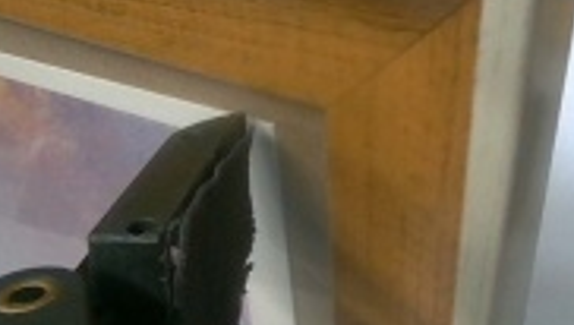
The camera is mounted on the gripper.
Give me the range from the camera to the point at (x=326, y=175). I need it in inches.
Close to 3.6 in.

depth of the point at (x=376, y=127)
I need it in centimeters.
The camera is 8.4 cm from the point at (x=376, y=127).

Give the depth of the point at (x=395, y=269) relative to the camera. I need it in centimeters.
Depth: 9.2 cm.

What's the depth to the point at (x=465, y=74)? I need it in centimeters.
Estimated at 7.3 cm.

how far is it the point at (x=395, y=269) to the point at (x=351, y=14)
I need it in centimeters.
Approximately 3.5 cm.

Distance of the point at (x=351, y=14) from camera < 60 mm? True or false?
false

